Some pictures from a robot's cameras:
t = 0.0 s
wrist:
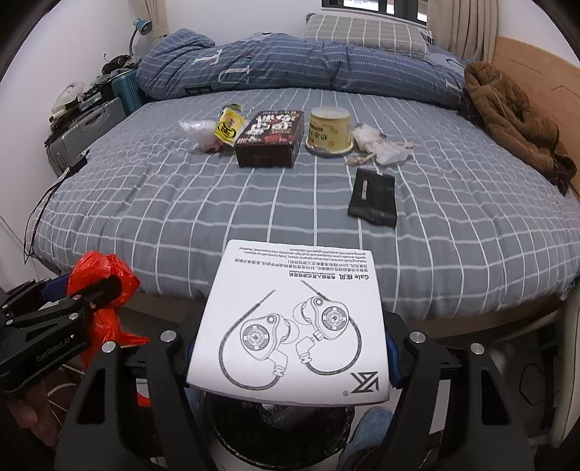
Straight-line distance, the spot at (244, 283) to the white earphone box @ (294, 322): 0.026 m.
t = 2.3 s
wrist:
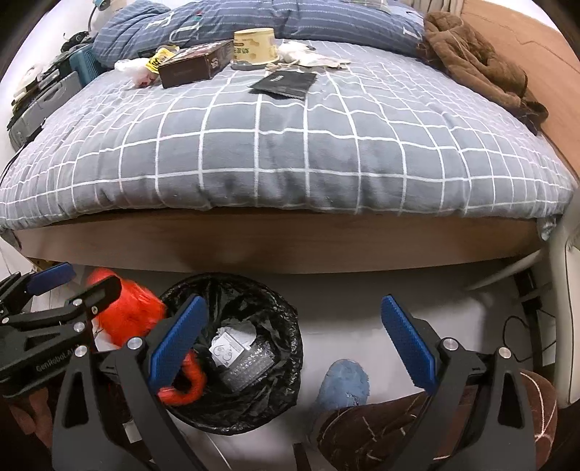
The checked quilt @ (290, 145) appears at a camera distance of 0.180 m.
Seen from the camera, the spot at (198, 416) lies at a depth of 0.245 m.
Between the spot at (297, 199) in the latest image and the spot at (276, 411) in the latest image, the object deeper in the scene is the spot at (276, 411) in the latest image.
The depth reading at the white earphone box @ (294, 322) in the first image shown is 0.076 m.
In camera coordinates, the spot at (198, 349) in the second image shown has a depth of 0.443 m.
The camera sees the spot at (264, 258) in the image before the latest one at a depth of 0.096 m.
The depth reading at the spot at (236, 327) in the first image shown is 0.073 m.
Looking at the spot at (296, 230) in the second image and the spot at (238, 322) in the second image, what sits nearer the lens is the spot at (296, 230) in the second image.
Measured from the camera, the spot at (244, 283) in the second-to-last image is 0.087 m away.
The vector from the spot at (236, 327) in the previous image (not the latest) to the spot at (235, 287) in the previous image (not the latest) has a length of 0.018 m.
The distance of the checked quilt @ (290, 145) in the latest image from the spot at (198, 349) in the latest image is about 0.488 m.
